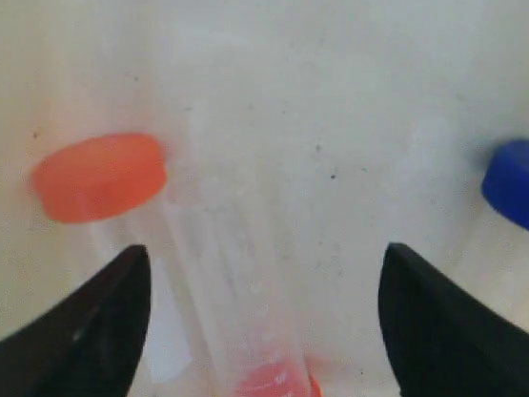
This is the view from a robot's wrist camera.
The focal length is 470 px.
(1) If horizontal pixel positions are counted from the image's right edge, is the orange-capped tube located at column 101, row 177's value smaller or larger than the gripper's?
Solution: larger
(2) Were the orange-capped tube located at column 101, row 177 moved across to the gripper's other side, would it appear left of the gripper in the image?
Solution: no
